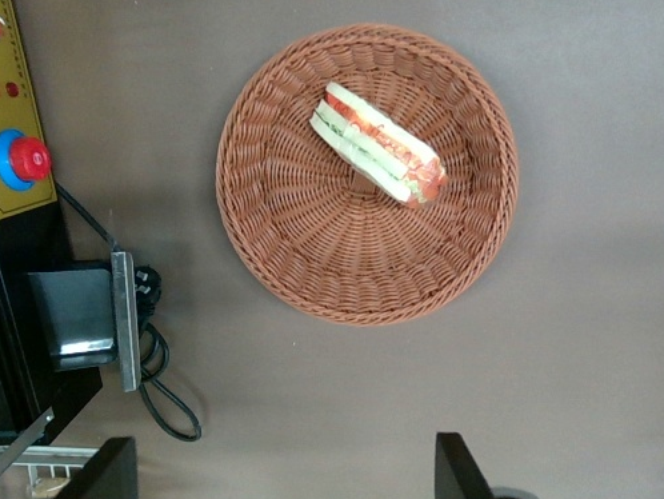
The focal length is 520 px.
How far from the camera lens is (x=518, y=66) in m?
0.510

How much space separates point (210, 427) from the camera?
0.655 m

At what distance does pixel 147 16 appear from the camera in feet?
1.717

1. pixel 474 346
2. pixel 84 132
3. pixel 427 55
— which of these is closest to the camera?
pixel 427 55

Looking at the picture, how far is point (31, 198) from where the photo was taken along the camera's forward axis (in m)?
0.523

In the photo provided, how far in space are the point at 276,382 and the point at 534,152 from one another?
0.395 meters

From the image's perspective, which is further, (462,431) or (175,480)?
(175,480)

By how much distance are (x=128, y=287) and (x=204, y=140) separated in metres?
0.170

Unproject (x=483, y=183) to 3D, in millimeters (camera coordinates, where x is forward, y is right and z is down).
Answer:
(516, 154, -67)

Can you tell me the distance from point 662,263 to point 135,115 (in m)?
0.596

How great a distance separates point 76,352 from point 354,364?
0.983 ft

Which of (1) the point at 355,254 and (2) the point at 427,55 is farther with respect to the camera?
(1) the point at 355,254

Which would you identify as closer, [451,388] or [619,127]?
[619,127]

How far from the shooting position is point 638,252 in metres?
0.555

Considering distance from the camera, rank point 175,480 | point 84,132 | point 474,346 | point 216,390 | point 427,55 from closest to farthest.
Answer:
point 427,55 < point 84,132 < point 474,346 < point 216,390 < point 175,480

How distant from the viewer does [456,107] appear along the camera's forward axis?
0.503m

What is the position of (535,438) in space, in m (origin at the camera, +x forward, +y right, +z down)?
(0.629, 0.253, 0.234)

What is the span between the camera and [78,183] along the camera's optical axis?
57.7 cm

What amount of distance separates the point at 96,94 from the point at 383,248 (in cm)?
34.1

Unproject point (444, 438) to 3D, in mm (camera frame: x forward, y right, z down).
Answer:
(141, 31, 52)

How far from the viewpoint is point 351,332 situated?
0.605 meters

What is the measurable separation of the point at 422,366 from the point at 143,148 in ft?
1.304

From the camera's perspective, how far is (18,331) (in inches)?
19.16
